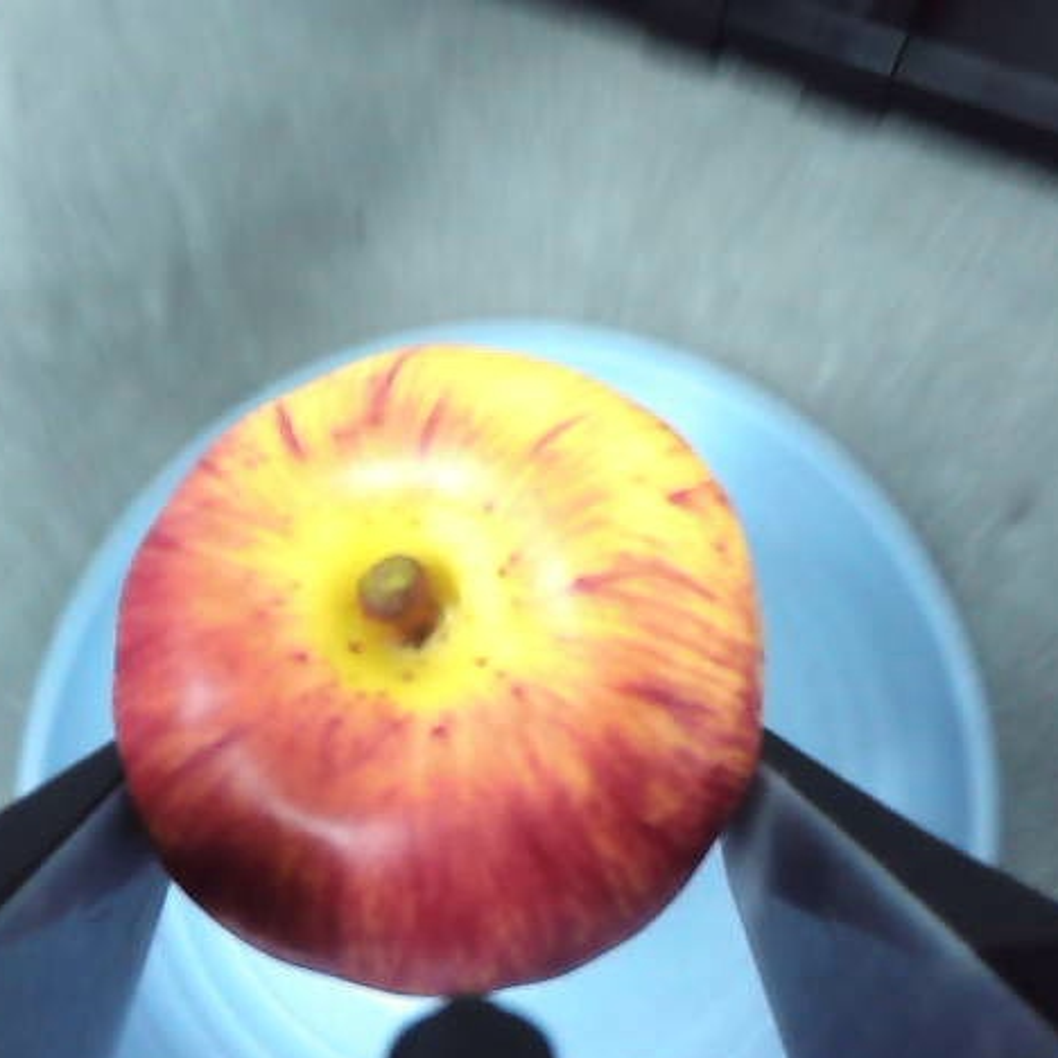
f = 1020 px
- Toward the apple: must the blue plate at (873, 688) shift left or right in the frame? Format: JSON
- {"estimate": "left"}
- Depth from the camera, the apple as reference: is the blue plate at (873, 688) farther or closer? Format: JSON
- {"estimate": "farther"}
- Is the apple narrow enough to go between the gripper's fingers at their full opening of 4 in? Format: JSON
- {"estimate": true}
